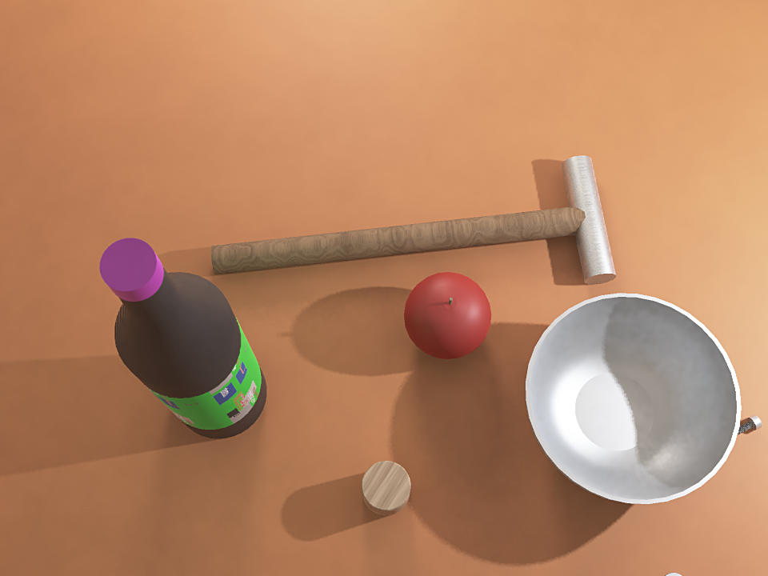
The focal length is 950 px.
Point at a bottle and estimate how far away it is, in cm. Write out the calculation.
Position in the image: (183, 342)
Opposite edges: (137, 377), (222, 293)
Span in the image = √((222 − 137)² + (377 − 293)²) = 120 px
Physical span ≈ 7.4 cm
Distance from the camera = focal length × physical span / span in the image = 950 × 7.4 / 120 = 58.6 cm
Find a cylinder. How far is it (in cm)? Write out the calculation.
Position in the image: (386, 488)
Opposite edges: (386, 461), (386, 514)
Span in the image = 514 − 461 = 53 px
Physical span ≈ 4.0 cm
Distance from the camera = focal length × physical span / span in the image = 950 × 4.0 / 53 = 71.7 cm
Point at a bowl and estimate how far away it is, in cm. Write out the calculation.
Position in the image: (633, 398)
Opposite edges: (526, 398), (740, 398)
Span in the image = 740 − 526 = 214 px
Physical span ≈ 16.0 cm
Distance from the camera = focal length × physical span / span in the image = 950 × 16.0 / 214 = 71.0 cm
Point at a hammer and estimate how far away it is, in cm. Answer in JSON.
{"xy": [446, 235], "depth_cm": 80.1}
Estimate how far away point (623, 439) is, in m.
0.765
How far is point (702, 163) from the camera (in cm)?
85.1
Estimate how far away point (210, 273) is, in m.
0.816
